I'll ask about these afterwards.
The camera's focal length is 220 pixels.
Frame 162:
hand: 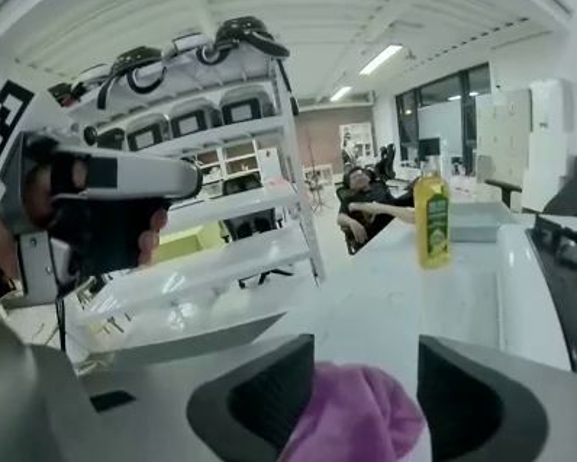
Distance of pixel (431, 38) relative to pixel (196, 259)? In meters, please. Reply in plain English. Straight-line distance, pixel (196, 259) to pixel (431, 38): 4.26 m.
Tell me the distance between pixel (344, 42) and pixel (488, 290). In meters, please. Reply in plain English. The Euclidean distance from pixel (344, 42) to pixel (488, 290) measures 3.70 m.
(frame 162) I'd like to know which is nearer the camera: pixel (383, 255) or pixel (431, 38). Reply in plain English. Depth-wise, of pixel (383, 255) and pixel (431, 38), the nearer is pixel (383, 255).
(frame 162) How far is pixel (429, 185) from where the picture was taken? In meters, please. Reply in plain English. From the lens, pixel (429, 185) is about 0.26 m away.
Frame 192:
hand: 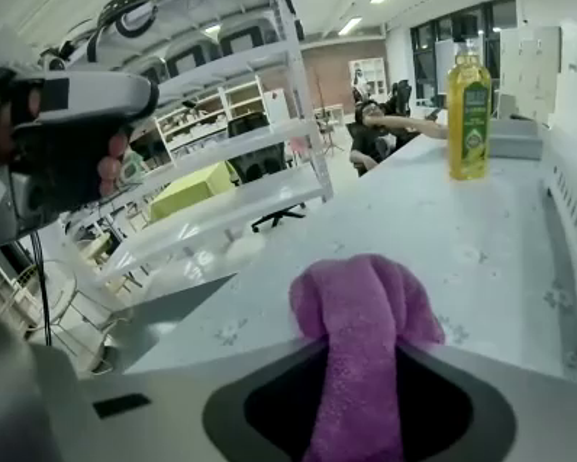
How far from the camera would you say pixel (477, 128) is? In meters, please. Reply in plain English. Relative to the camera, pixel (477, 128) sits at a depth of 0.18 m.
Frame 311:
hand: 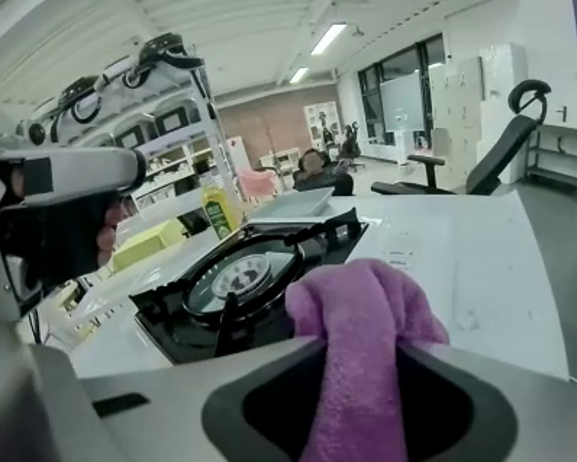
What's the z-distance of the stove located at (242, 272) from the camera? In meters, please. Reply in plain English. The estimated depth of the stove located at (242, 272) from the camera is 0.26 m.
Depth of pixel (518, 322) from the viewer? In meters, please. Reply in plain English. From where the picture was taken, pixel (518, 322) is about 0.12 m away.
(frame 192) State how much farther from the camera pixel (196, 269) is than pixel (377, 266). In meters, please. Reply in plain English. How much farther pixel (196, 269) is than pixel (377, 266) from the camera: 2.11 m.
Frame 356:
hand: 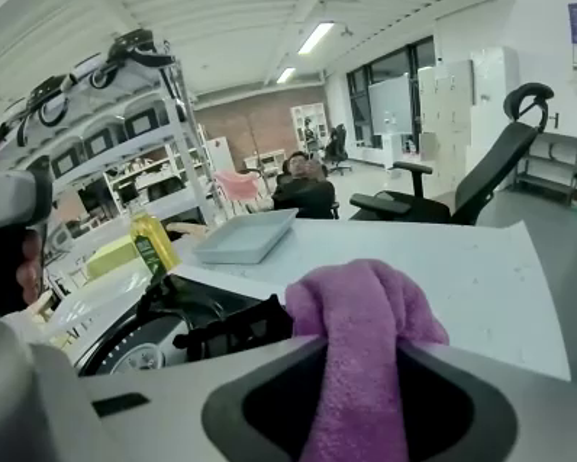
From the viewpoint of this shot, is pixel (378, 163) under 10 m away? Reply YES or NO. YES.
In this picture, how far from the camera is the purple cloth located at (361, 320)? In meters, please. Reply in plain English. In camera coordinates, the purple cloth located at (361, 320) has a depth of 0.08 m.
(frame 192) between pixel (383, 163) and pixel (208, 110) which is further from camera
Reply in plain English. Of the pair pixel (383, 163) and pixel (208, 110), the one farther out is pixel (208, 110).
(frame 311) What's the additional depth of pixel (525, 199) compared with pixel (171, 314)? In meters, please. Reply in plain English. Along the viewing axis, pixel (525, 199) lies beyond pixel (171, 314) by 1.09 m.
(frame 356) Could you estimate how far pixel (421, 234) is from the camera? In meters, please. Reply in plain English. The distance between the lens and pixel (421, 234) is 0.31 m.
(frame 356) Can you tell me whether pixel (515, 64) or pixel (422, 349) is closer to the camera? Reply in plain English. In the comparison between pixel (515, 64) and pixel (422, 349), the closer to the camera is pixel (422, 349).
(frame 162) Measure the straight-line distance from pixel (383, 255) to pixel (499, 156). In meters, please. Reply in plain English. The real-world distance between pixel (383, 255) and pixel (499, 156) is approximately 3.24 m.
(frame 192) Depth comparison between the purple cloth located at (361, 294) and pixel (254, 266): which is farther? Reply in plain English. Of the purple cloth located at (361, 294) and pixel (254, 266), the one with the larger depth is pixel (254, 266).
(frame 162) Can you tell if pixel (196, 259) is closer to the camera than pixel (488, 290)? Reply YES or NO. NO.
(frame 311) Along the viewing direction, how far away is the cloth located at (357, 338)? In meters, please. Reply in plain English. The camera depth at the cloth located at (357, 338) is 0.08 m.
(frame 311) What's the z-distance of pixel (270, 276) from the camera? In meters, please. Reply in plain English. Measured from the camera, pixel (270, 276) is 0.22 m away.
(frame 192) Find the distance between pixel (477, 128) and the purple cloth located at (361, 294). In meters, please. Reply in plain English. distance from pixel (477, 128) to the purple cloth located at (361, 294) is roughly 0.26 m
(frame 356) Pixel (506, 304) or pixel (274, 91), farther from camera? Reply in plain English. From the camera's viewpoint, the farther of pixel (506, 304) and pixel (274, 91) is pixel (274, 91).
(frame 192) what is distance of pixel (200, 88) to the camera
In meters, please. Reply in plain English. Pixel (200, 88) has a depth from the camera of 1.42 m.
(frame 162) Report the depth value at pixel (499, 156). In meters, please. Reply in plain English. Relative to the camera, pixel (499, 156) sits at a depth of 1.97 m.
